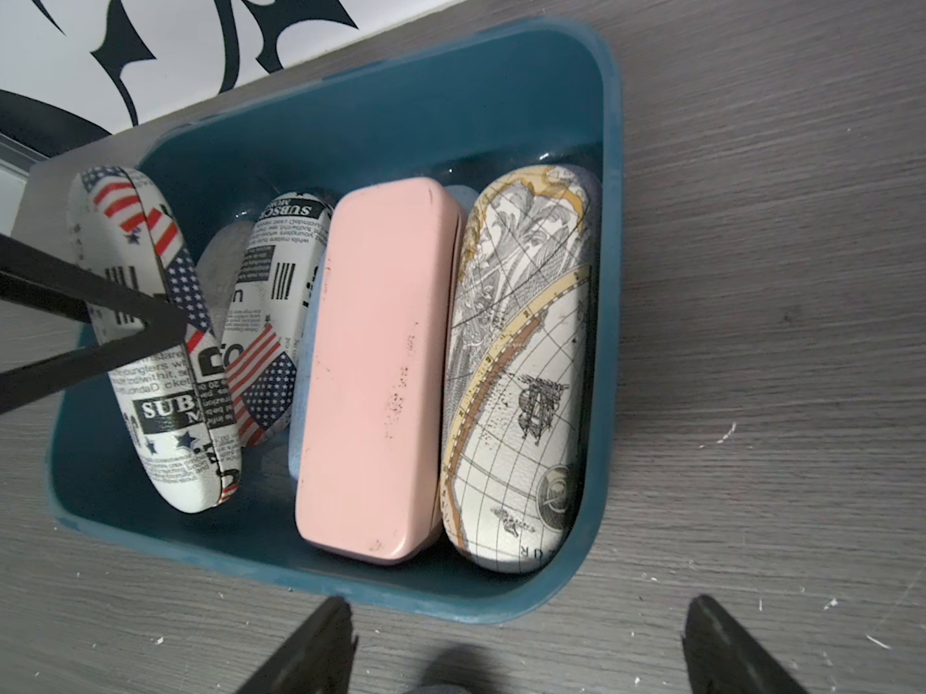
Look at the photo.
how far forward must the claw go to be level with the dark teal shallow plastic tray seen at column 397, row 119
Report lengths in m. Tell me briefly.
0.229 meters or so.

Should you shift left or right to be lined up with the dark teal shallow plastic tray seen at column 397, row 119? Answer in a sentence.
I'm going with left.

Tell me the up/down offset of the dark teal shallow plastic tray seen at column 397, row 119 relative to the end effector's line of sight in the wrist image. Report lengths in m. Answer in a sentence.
I'd say 0.097 meters up.

